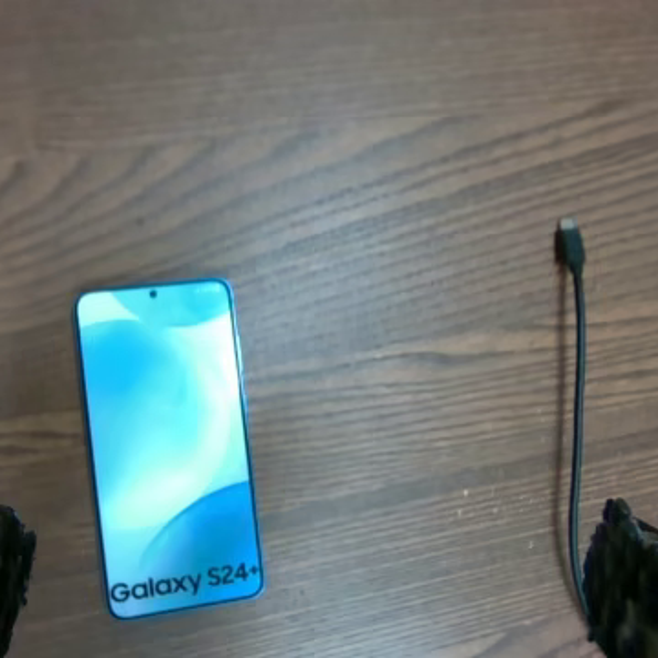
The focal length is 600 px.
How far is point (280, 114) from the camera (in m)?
0.31
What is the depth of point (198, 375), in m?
0.29
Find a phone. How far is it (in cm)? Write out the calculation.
Position in the image: (158, 329)
Endpoints: (151, 286), (186, 608)
Size in the image = sqrt((186 - 151)^2 + (608 - 286)^2) = 324 px
Actual size ≈ 15.5 cm
Distance from the camera = focal length * actual size / size in the image = 600 * 15.5 / 324 = 28.7 cm
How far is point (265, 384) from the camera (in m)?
0.30
